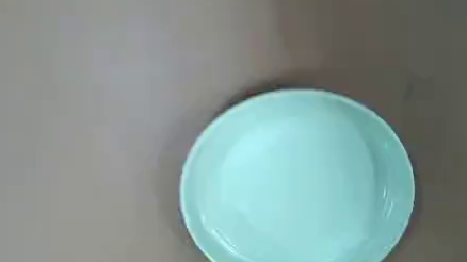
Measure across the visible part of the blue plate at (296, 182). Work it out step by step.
Actual size: about 19.4 cm
Opposite edges: (180, 190), (414, 190)
Apparent size = 414 - 180 = 234 px
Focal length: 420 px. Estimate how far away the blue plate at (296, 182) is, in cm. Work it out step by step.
Depth = focal length * actual size / apparent size = 420 * 19.4 / 234 = 34.8 cm
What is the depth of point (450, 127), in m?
0.338
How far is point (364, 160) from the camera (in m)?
0.346
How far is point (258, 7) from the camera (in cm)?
30.9
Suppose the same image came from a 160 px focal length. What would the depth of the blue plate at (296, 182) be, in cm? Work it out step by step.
Depth = focal length * actual size / apparent size = 160 * 19.4 / 234 = 13.3 cm
